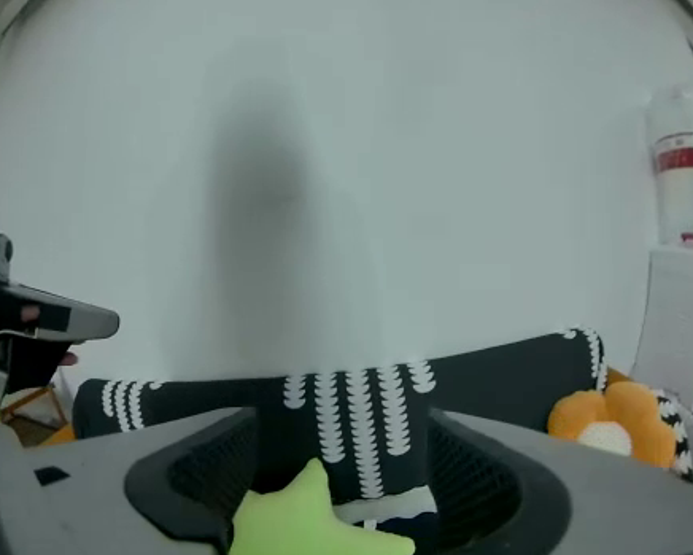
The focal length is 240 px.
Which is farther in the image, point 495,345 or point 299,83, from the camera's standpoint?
point 495,345

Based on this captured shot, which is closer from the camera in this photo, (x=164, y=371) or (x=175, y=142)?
(x=175, y=142)

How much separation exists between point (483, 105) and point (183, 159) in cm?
65.1

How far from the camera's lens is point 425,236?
1.510 feet

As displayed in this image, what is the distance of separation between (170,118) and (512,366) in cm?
94.0

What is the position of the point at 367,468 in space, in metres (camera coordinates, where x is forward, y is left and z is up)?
(0.414, -0.047, -0.395)

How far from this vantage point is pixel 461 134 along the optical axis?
16.88 inches

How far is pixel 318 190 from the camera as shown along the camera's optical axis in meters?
0.449

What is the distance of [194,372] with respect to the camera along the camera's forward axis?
0.502 meters

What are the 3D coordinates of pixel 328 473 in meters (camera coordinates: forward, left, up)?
(0.416, 0.037, -0.412)

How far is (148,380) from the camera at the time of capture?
0.499 meters

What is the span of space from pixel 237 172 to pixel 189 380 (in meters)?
0.502

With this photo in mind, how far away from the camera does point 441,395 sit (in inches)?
16.99

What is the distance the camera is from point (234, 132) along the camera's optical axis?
1.411ft

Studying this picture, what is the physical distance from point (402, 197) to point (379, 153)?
0.321 feet

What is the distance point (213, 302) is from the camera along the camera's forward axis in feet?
1.584

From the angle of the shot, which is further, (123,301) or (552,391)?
(123,301)

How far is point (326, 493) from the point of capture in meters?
0.348

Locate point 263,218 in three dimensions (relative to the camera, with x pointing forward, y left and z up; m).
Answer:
(0.457, 0.164, 0.118)

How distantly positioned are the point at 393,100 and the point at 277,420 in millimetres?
691

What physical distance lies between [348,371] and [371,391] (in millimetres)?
69
